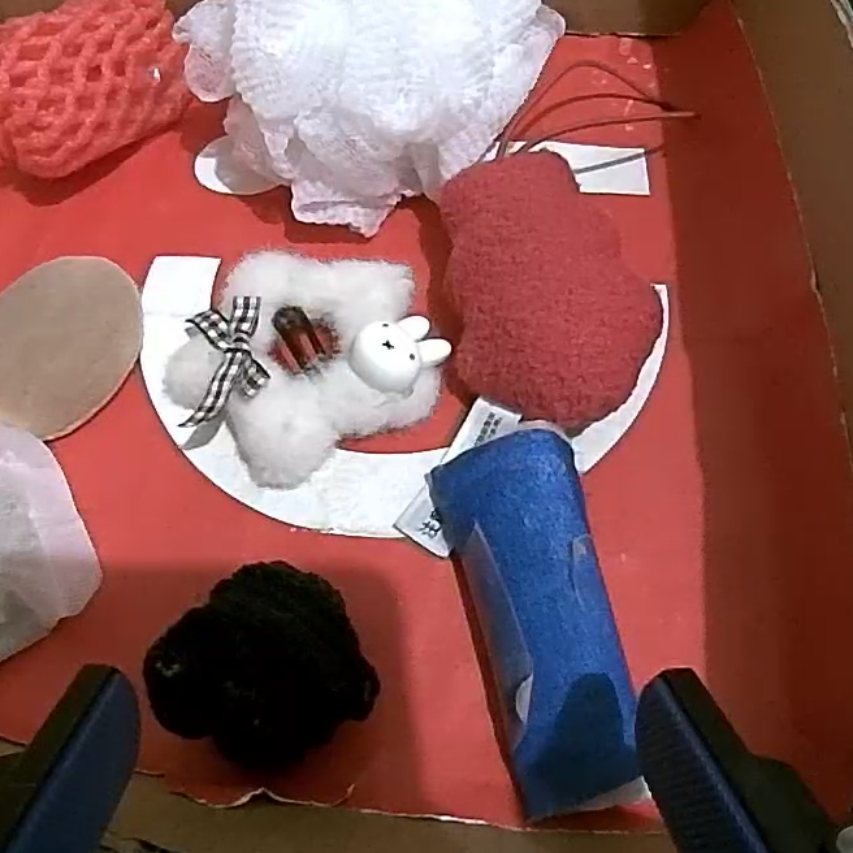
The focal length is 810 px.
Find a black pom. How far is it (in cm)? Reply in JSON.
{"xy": [260, 667], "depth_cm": 13.4}
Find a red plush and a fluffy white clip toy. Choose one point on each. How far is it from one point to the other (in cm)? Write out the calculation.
Red plush: pixel (546, 297), depth ~ 16.3 cm
Fluffy white clip toy: pixel (312, 381), depth ~ 17.4 cm
Gap in the image plane ~ 5.2 cm
Depth gap = 17.4 - 16.3 = 1.1 cm
Total distance = sqrt(gap in the image plane**2 + depth gap**2) = sqrt(5.2**2 + 1.1**2) = 5.3 cm
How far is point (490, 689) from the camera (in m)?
0.153
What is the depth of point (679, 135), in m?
0.218
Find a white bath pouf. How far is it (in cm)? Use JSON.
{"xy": [377, 56], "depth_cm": 17.2}
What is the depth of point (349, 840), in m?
0.123
